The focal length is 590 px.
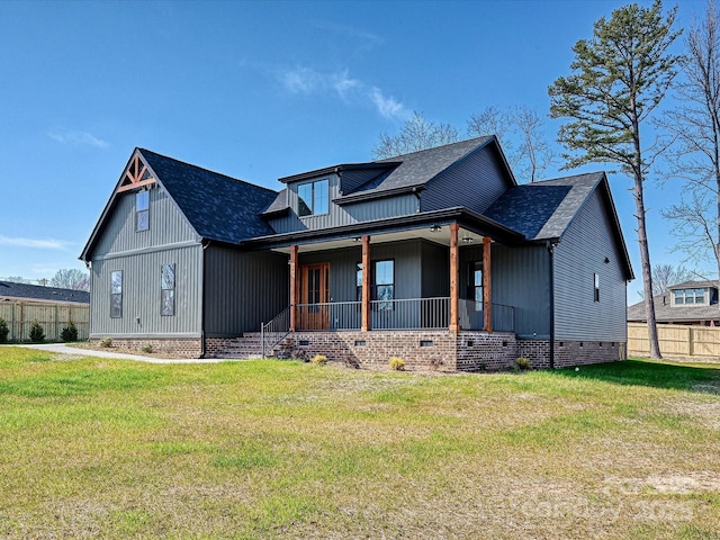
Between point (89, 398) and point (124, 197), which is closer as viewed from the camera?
point (89, 398)

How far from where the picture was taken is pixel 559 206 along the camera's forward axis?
1902 cm

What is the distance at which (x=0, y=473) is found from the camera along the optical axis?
18.9 ft

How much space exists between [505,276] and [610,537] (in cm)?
1398

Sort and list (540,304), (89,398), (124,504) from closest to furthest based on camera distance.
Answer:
(124,504)
(89,398)
(540,304)

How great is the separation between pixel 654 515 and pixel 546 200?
15.9 meters

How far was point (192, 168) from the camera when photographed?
2227 centimetres

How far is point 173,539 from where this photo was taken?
13.8 ft

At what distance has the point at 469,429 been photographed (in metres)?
8.40

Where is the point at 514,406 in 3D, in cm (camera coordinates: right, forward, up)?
(266, 1018, -235)

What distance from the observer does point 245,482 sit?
221 inches

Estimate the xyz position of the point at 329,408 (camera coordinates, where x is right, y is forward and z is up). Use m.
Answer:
(-0.51, 9.71, -2.27)

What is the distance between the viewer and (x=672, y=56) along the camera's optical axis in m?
25.8

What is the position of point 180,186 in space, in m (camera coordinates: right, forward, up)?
(-6.22, 20.55, 2.90)

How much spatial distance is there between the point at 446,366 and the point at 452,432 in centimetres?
649

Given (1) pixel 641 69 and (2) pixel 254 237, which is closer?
(2) pixel 254 237

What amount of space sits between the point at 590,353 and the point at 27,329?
81.3ft

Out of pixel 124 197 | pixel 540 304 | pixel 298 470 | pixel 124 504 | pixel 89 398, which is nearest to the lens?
pixel 124 504

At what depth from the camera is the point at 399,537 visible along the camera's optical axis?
441cm

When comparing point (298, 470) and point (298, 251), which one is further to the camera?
point (298, 251)

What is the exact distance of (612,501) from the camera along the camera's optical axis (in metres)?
5.38

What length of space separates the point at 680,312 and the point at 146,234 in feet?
110

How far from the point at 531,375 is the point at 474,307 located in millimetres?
4332
